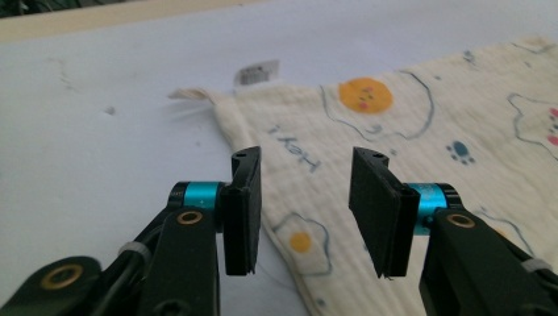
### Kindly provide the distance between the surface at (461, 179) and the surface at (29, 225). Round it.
About 22 cm, straight-line.

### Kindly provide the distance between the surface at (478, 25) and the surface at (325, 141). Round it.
About 22 cm, straight-line.

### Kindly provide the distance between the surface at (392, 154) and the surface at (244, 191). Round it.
About 12 cm, straight-line.

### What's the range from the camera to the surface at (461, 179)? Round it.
16 cm, roughly.

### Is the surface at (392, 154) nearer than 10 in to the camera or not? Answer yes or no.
Yes.

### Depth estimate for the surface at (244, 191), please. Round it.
7 cm, roughly.

